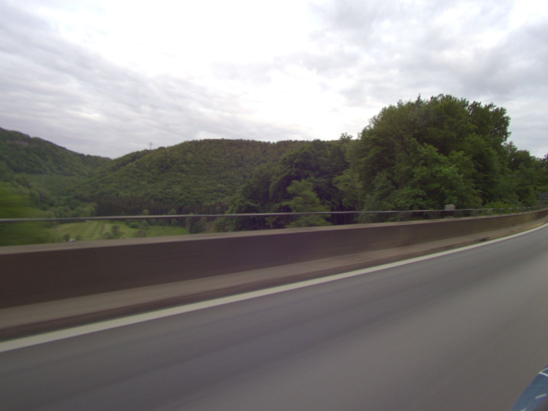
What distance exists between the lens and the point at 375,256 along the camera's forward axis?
902cm

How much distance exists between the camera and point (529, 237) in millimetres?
16278

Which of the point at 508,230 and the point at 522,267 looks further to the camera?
the point at 508,230

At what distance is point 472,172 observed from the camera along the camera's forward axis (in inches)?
2172

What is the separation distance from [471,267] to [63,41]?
9.25 meters

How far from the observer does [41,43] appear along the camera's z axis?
1638 millimetres

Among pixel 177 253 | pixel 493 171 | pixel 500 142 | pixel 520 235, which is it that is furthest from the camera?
pixel 500 142

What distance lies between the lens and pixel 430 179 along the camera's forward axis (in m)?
54.4

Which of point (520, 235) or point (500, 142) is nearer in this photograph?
point (520, 235)

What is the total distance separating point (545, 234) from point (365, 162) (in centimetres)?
5094

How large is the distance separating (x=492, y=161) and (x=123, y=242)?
73.6m

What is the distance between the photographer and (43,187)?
1.49 metres

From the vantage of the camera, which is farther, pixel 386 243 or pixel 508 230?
pixel 508 230

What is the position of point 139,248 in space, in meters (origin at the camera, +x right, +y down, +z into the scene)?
(-2.17, 0.66, 5.59)

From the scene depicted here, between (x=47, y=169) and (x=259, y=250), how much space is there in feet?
18.9

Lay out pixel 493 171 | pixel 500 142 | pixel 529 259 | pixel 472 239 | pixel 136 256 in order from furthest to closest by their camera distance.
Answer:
pixel 500 142
pixel 493 171
pixel 472 239
pixel 529 259
pixel 136 256

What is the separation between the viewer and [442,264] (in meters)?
8.78

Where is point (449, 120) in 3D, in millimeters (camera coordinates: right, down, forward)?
(30970, -14472, 61678)

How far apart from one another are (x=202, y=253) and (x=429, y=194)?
210 ft

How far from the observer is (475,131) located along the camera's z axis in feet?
237

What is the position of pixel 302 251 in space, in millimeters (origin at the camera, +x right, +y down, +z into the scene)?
(651, 1009, 8018)

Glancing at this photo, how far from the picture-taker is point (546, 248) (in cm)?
1191

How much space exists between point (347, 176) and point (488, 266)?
60025 millimetres
